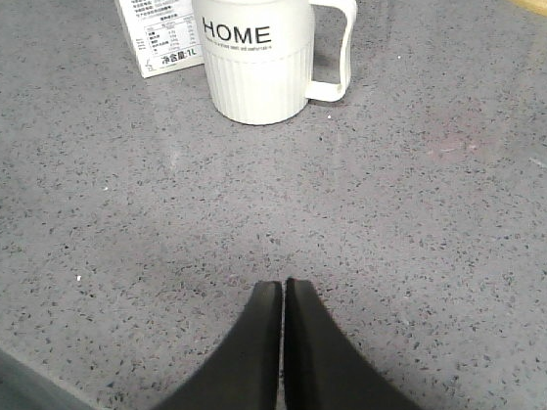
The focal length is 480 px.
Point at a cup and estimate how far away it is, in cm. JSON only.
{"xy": [255, 21], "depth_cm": 28.1}
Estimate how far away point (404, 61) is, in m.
0.395
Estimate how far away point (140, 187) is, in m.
0.309
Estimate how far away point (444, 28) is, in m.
0.426
